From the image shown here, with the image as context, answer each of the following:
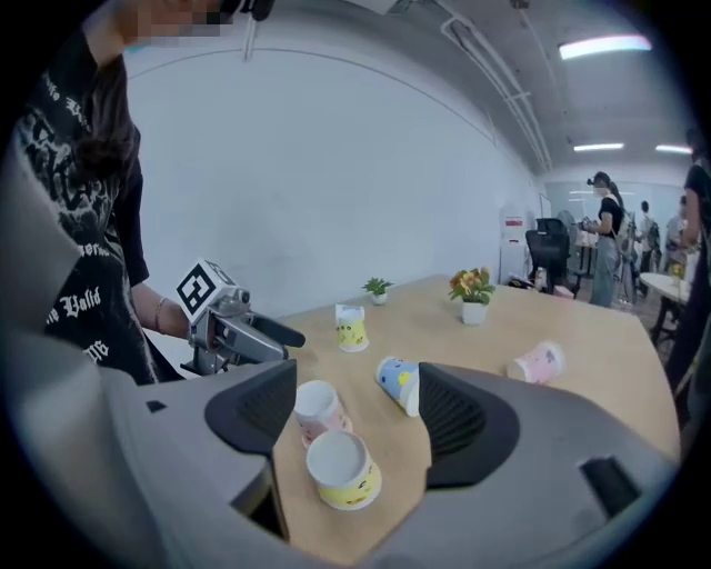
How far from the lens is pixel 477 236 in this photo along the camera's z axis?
4.221 ft

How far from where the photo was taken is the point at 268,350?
170 mm

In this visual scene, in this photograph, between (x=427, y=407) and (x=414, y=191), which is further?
(x=414, y=191)

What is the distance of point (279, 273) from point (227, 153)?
54.3cm

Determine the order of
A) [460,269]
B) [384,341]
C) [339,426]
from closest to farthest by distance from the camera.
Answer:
[339,426]
[384,341]
[460,269]

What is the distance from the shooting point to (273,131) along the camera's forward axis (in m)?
0.527

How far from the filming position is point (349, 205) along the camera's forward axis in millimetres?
729

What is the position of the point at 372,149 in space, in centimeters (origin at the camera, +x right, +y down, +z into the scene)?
(8.9, -68.0, 74.4)

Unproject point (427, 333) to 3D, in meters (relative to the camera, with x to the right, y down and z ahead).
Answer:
(0.187, 0.144, 0.405)

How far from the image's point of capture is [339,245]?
73.3 cm

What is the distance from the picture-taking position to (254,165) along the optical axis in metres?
0.527

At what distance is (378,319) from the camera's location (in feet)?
1.714

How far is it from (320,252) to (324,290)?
0.167 metres

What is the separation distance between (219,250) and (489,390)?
2.463 ft

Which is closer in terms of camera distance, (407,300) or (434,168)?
(407,300)

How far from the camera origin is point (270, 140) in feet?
1.742

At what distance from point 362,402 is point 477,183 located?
187.1 centimetres
